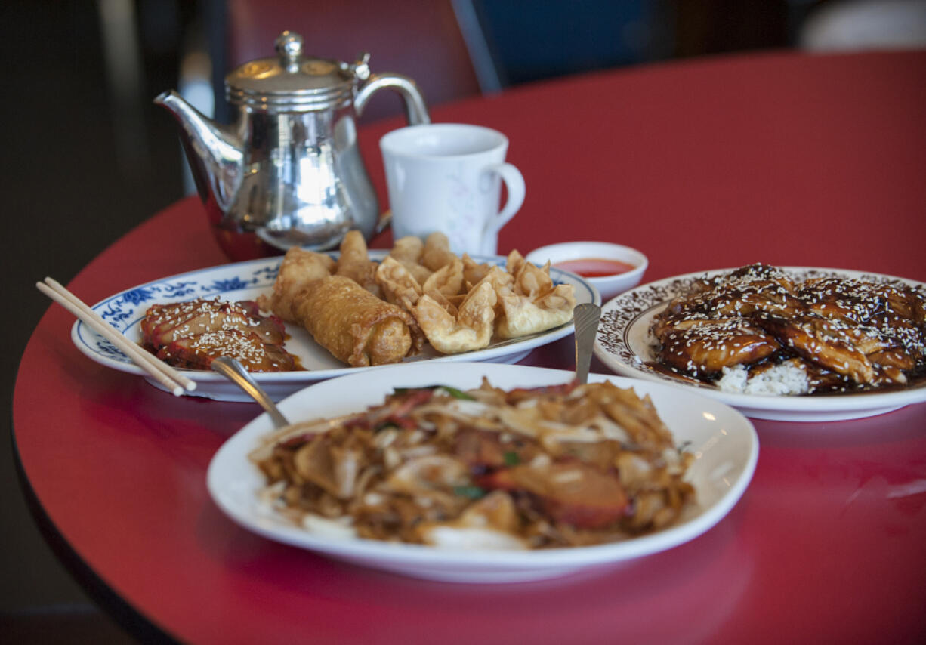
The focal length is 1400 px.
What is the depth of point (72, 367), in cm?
85.6
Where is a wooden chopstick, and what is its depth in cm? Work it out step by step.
Pixel: (117, 339)
Endpoints: (35, 283), (191, 390)
Size in pixels = √((191 − 35)² + (390 − 283)²) = 189 px
Real size ≈ 10.9 cm
Depth = focal length × real size / size in pixels = 1400 × 10.9 / 189 = 80.7 cm
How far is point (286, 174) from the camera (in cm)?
97.8
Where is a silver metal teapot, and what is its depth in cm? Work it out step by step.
Pixel: (288, 152)
Endpoints: (216, 237), (368, 54)
Size in pixels = √((368 − 216)² + (237 − 54)²) = 238 px
Real size ≈ 16.7 cm
Depth = focal length × real size / size in pixels = 1400 × 16.7 / 238 = 98.2 cm
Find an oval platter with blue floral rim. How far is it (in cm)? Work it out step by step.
Pixel: (297, 339)
Endpoints: (75, 324), (572, 328)
Size in pixels = √((572 − 75)² + (328 − 324)²) = 497 px
Real size ≈ 31.5 cm
Depth = focal length × real size / size in pixels = 1400 × 31.5 / 497 = 88.7 cm
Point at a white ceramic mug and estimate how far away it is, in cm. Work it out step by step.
Pixel: (450, 184)
Endpoints: (380, 140), (507, 219)
Size in pixels = √((507 − 380)² + (219 − 140)²) = 150 px
Real size ≈ 10.8 cm
Depth = focal length × real size / size in pixels = 1400 × 10.8 / 150 = 100.8 cm
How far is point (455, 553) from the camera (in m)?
0.609
